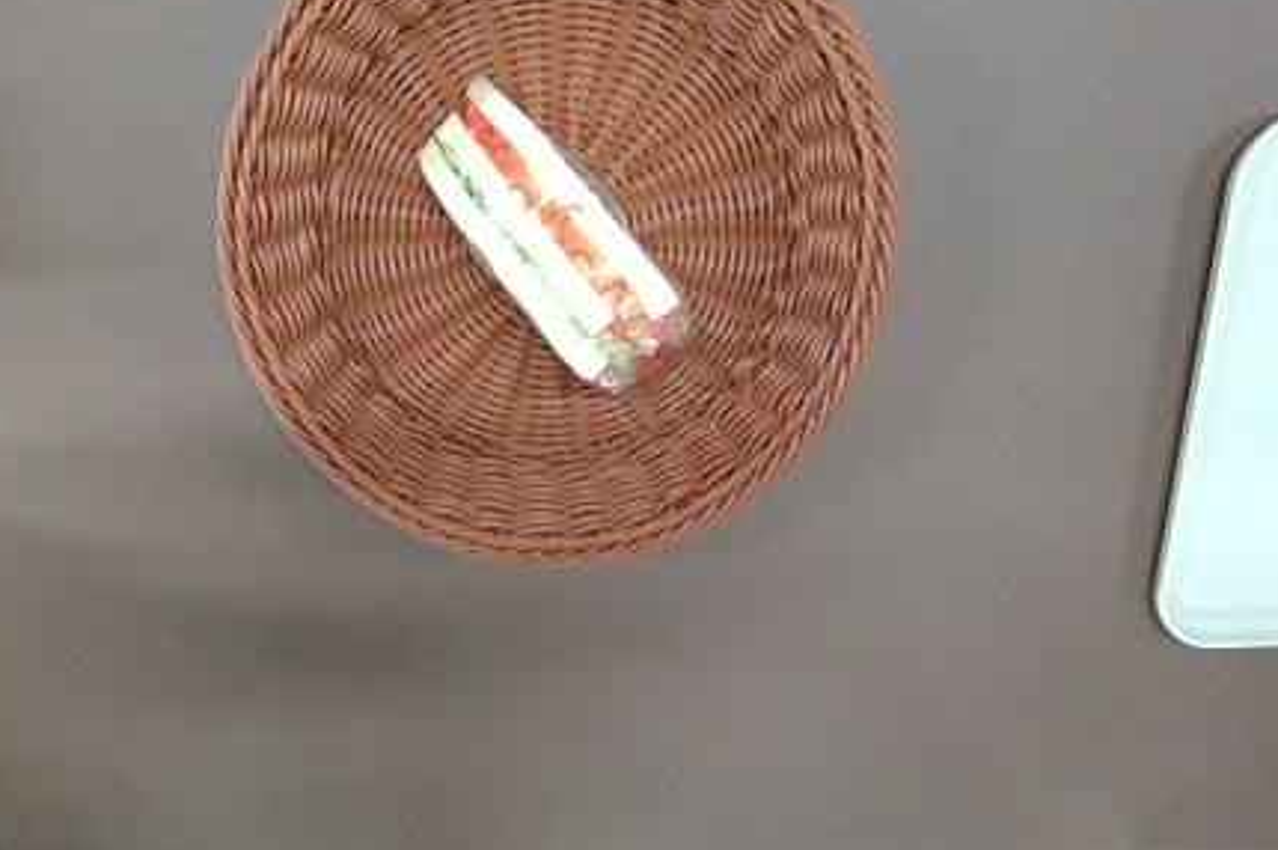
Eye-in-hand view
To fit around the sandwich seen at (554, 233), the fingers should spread 2.1 inches.
